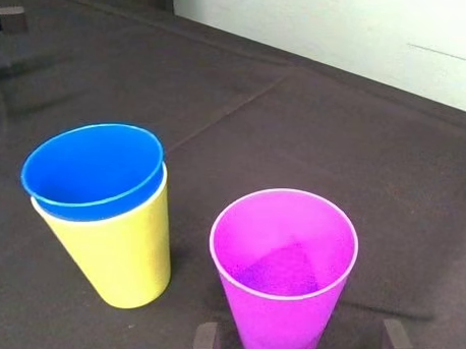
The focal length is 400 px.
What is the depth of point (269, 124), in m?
0.396
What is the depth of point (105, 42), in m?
0.531
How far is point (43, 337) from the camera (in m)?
0.225
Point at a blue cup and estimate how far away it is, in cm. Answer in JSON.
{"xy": [94, 165], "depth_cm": 22.2}
